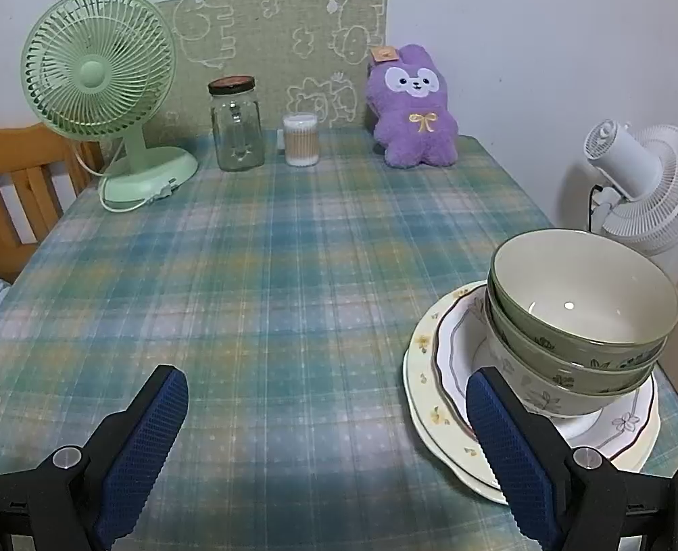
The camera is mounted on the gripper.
Prompt: How far back is the white fan near <647, 183> relative to the plaid-covered table near <261, 284>, as seen by the camera? Answer in a sentence.
Response: From the viewpoint, the white fan near <647, 183> is farther than the plaid-covered table near <261, 284> by approximately 207 millimetres.

Prompt: depth of the surface at <399, 286>
Answer in a sentence.
Response: Looking through the camera, the surface at <399, 286> is about 413 millimetres away.

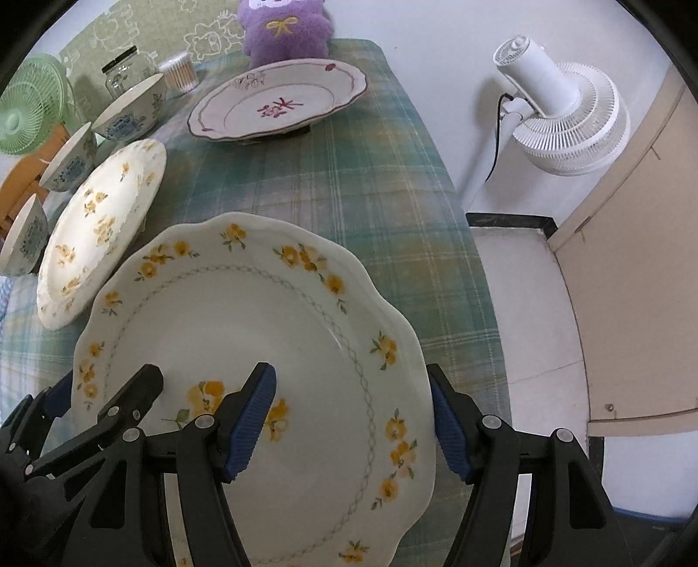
Prompt: depth of the tablecloth near <349, 187>
Answer in a sentence.
Response: Looking through the camera, the tablecloth near <349, 187> is about 176 millimetres away.

